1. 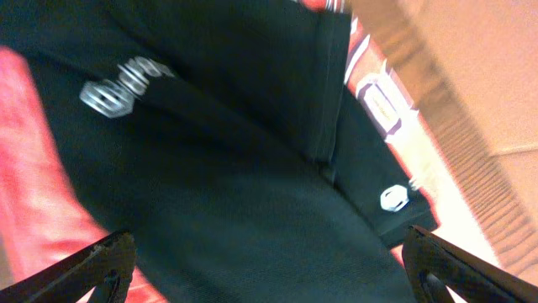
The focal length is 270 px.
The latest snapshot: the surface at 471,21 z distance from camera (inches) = 9
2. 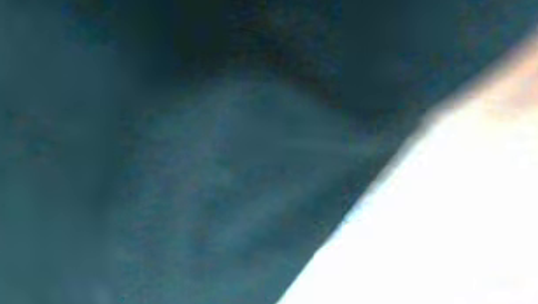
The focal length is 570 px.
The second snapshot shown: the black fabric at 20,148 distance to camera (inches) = 6
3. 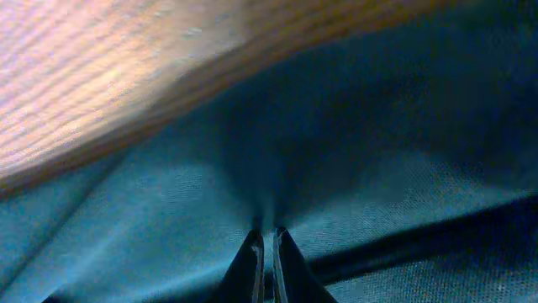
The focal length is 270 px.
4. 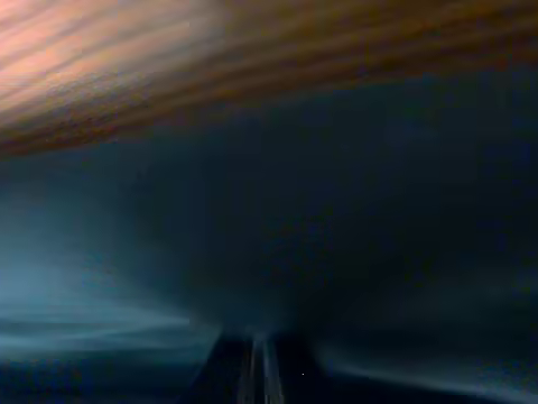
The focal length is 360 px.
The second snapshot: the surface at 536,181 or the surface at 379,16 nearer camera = surface at 379,16
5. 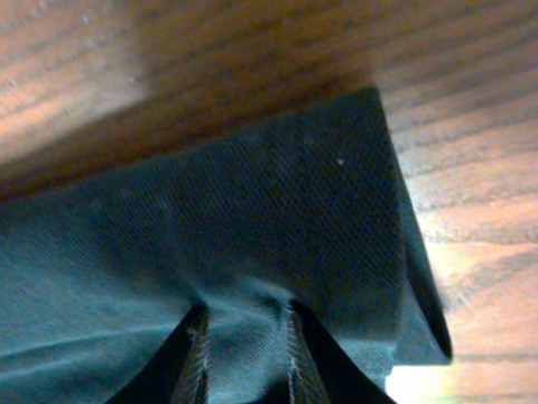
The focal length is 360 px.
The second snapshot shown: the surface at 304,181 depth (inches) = 7
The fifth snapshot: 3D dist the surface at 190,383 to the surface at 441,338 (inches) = 3
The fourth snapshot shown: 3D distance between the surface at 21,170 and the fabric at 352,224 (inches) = 3
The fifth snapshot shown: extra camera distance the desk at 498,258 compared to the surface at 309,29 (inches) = 1
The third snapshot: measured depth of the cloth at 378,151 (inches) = 4
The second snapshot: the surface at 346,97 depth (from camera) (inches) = 6
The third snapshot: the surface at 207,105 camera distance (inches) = 4
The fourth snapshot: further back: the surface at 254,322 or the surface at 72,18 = surface at 254,322
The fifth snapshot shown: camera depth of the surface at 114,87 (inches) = 3
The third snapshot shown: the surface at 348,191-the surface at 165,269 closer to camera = surface at 348,191
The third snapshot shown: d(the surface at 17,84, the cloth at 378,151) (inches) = 6
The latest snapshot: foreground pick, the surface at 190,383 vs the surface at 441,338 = surface at 190,383
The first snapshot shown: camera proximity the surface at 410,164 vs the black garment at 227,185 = black garment at 227,185
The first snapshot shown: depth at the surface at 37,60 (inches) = 6
